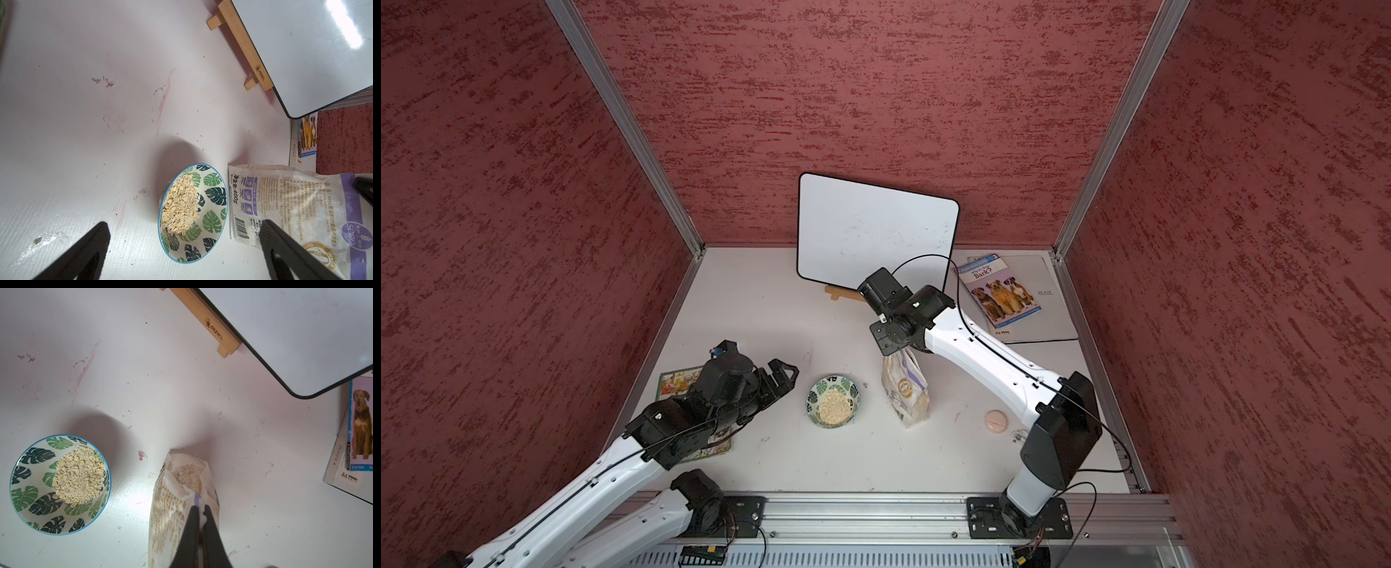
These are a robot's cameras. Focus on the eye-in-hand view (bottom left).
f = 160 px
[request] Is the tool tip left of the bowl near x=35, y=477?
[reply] No
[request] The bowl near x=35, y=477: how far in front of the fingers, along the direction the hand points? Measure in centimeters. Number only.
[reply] 10.1
